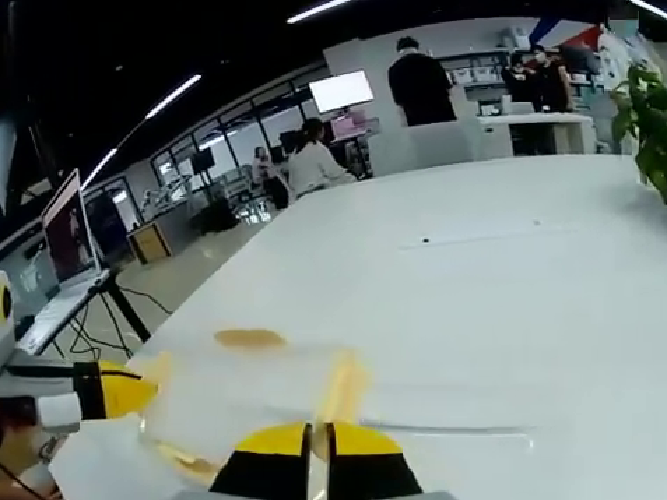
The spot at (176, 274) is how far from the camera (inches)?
approx. 123.9 inches
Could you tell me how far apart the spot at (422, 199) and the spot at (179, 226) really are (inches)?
approx. 173.6 inches
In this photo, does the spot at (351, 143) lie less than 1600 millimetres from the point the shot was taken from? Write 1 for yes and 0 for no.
0
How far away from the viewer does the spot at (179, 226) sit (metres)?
approx. 4.203 metres
